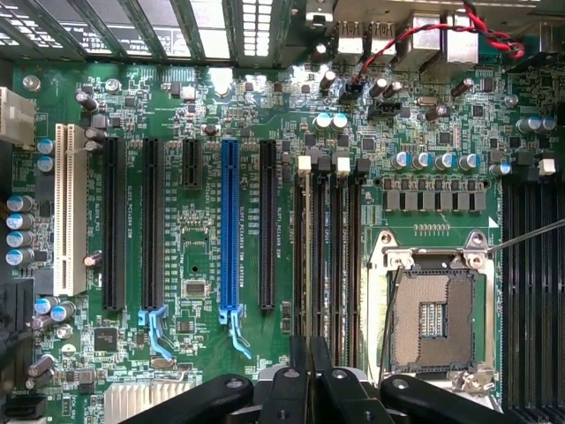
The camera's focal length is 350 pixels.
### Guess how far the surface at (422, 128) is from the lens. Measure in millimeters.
Its depth is about 203 mm.

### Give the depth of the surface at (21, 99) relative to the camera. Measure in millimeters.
That's 174 mm.

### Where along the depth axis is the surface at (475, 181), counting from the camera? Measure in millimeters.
Depth: 205 mm.

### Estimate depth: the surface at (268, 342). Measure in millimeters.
195 mm.

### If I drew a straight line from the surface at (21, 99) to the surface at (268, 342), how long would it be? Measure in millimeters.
Approximately 181 mm.

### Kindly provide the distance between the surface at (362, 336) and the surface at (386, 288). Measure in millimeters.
30 mm

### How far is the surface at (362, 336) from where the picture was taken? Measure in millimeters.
Maybe 198 mm.

